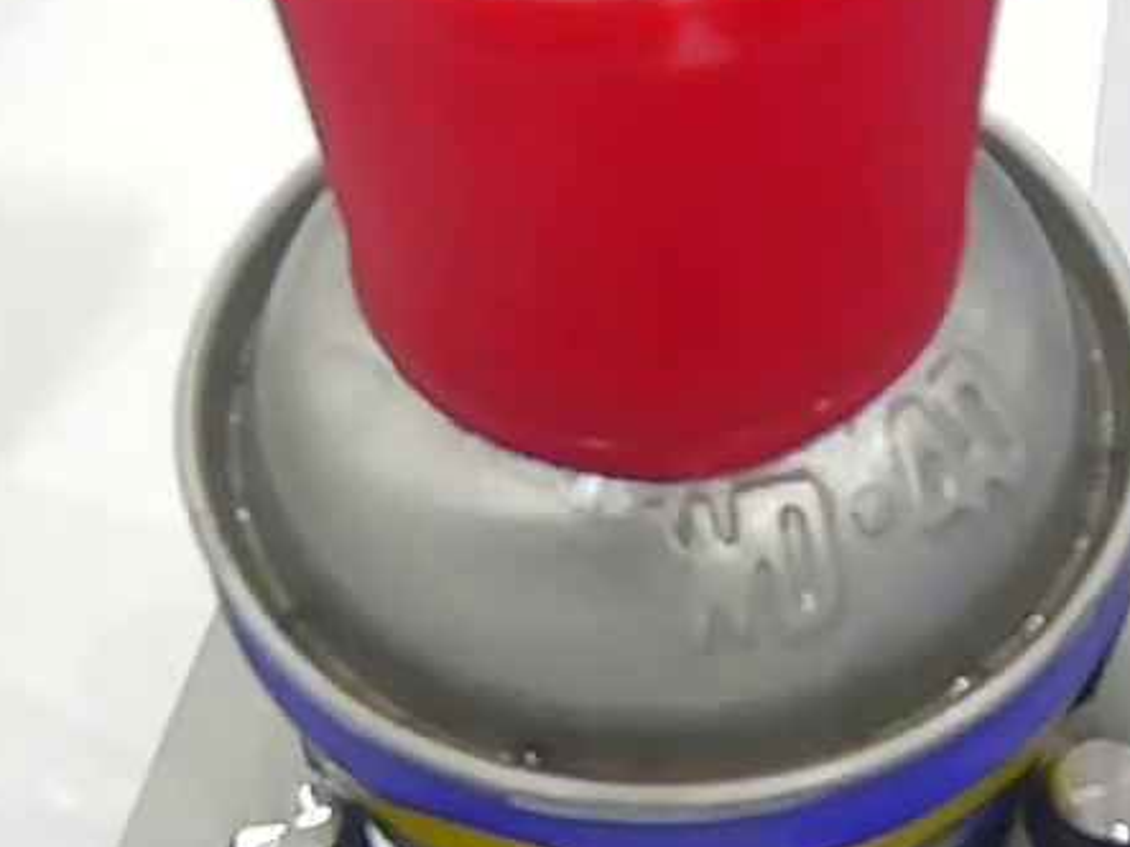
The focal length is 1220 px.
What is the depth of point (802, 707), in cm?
7.2
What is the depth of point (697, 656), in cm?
7.1
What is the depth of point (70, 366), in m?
0.328
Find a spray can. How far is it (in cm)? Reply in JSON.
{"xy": [674, 429], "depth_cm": 6.4}
